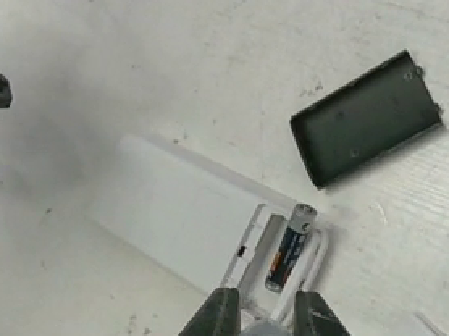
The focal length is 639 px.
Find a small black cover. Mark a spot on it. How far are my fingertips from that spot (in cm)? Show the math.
Where the fingertips would meet: pixel (265, 307), depth ≈ 14.9 cm
Small black cover: pixel (365, 117), depth ≈ 28.3 cm
Forward = object depth - fingertip depth = 28.3 - 14.9 = 13.4 cm
Right of the fingertips ≈ 4.2 cm
Down from the fingertips ≈ -6.8 cm
Total distance = sqrt(forward^2 + right^2 + down^2) = sqrt(13.4^2 + 4.2^2 + (-6.8)^2) = 15.6 cm
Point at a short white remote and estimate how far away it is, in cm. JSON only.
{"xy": [181, 211], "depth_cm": 30.8}
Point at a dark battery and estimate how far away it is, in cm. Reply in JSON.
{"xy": [285, 246], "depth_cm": 27.7}
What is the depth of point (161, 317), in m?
0.33
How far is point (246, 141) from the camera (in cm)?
31.8
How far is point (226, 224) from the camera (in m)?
0.29
